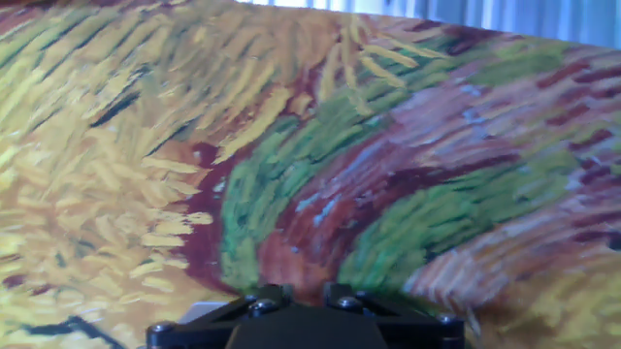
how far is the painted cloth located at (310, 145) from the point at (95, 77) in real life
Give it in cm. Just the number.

23.2

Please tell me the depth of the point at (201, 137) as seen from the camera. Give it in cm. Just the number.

44.2

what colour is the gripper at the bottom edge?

the gripper is black.

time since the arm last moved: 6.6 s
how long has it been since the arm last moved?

6.6 seconds

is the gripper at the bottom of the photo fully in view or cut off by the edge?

cut off by the edge

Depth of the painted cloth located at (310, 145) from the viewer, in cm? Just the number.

43.5

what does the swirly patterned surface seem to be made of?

it looks like cloth or canvas with a brushstroke painting on it.

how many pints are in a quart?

2 pints

